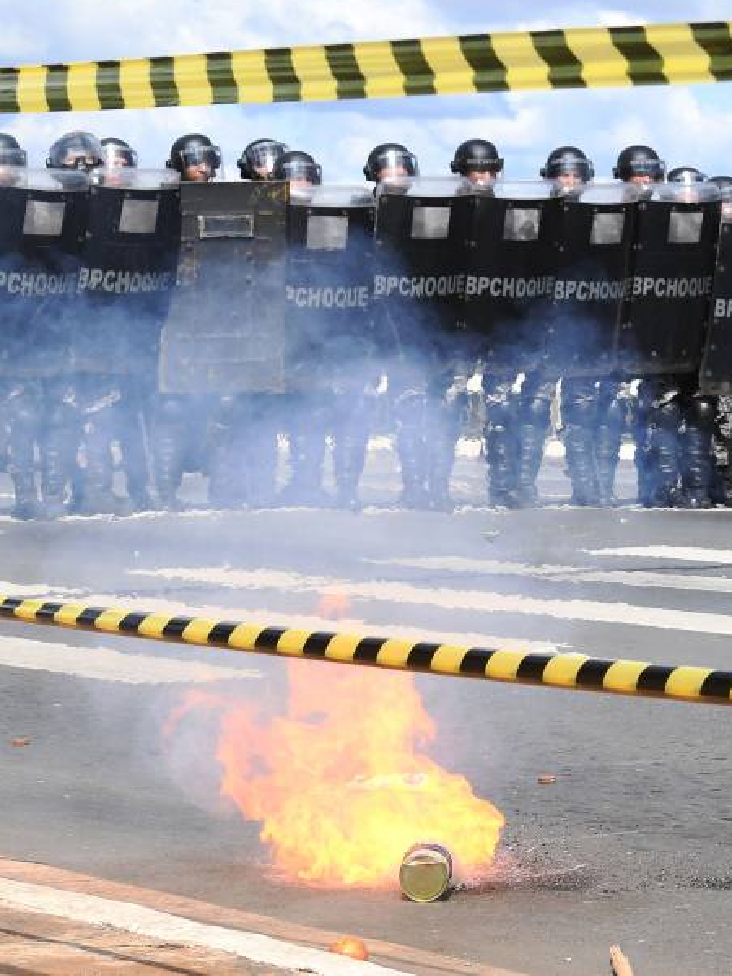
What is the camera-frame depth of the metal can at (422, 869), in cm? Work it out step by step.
Edges: (426, 843), (426, 903)
Actual size parallel to the image plane ~ 14.5 cm
Size in pixels = 903 - 843 = 60 px
Focal length ~ 2500 px
Distance = focal length * actual size / size in pixels = 2500 * 14.5 / 60 = 604.2 cm
